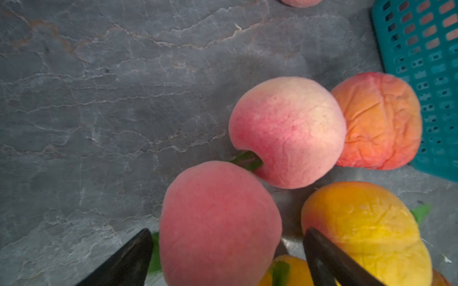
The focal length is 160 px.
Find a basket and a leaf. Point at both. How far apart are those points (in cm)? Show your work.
Basket: at (415, 26), depth ~ 14.8 cm
Leaf: at (280, 267), depth ~ 11.7 cm
Difference across the image ~ 23.1 cm
Depth difference = 14.8 - 11.7 = 3.1 cm
Distance = sqrt(difference across the image**2 + depth difference**2) = sqrt(23.1**2 + 3.1**2) = 23.3 cm
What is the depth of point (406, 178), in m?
0.196
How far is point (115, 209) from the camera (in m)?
0.122
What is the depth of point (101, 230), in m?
0.119
